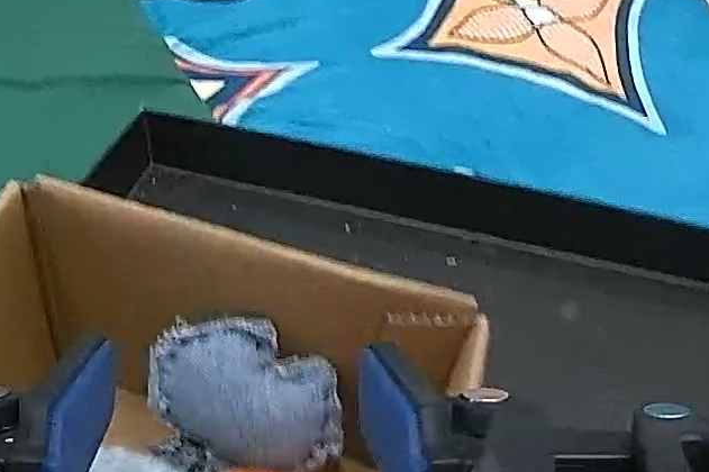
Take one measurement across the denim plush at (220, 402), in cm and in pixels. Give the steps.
Physical span ≈ 5.9 cm
Edges: (156, 410), (337, 389)
Span in pixels = √((337 - 156)² + (410 - 389)²) = 182 px
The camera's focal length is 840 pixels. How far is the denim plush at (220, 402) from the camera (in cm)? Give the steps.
Distance = focal length · physical span / span in pixels = 840 · 5.9 / 182 = 27.2 cm
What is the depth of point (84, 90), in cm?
48.3
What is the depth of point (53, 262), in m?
0.277
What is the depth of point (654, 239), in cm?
34.2
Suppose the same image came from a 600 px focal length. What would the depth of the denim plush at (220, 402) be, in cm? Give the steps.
Distance = focal length · physical span / span in pixels = 600 · 5.9 / 182 = 19.5 cm
